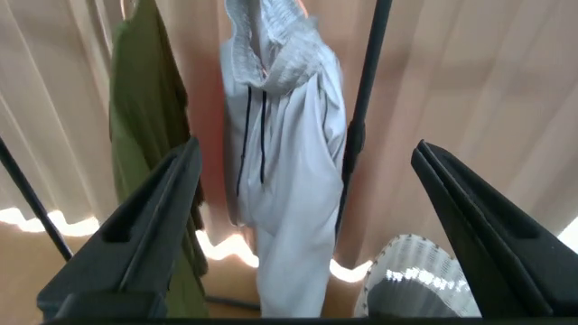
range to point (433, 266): 81 centimeters
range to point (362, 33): 70 centimeters
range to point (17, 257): 106 centimeters
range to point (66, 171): 103 centimeters
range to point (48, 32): 70 centimeters
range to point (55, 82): 79 centimeters
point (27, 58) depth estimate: 77 centimeters
